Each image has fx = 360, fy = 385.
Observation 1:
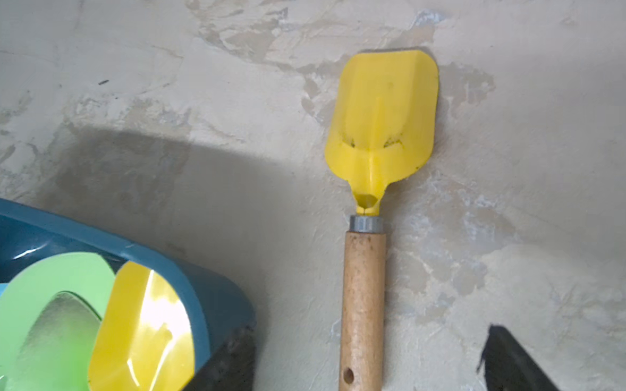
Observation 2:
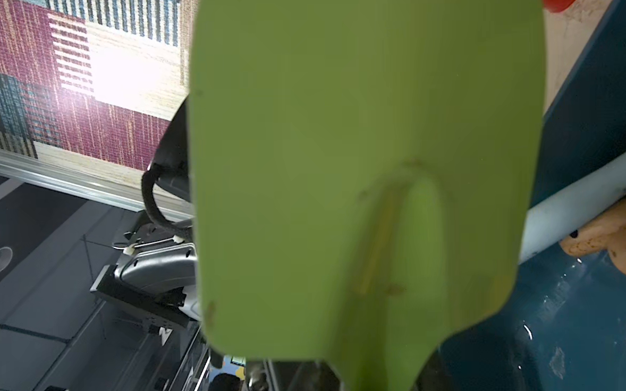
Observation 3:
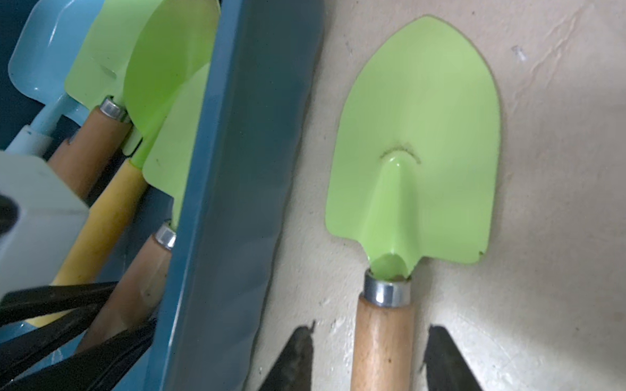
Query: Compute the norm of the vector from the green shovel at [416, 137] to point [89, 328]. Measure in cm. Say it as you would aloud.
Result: twenty centimetres
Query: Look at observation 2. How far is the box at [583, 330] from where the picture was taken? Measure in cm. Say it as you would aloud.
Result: twenty-three centimetres
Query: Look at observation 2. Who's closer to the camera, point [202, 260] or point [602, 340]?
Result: point [202, 260]
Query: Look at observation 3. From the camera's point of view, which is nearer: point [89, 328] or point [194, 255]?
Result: point [194, 255]
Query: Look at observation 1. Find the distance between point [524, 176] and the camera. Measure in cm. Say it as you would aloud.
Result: eighteen centimetres
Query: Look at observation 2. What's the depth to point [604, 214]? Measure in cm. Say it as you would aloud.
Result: nineteen centimetres
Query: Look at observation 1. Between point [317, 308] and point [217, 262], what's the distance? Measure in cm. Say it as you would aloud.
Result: eight centimetres
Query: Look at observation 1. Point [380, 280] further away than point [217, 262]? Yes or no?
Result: no
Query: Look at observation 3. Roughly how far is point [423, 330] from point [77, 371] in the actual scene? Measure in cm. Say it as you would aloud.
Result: fourteen centimetres
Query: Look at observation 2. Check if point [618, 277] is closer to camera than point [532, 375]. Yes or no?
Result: yes
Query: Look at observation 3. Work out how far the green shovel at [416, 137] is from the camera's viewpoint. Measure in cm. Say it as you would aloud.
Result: fourteen centimetres
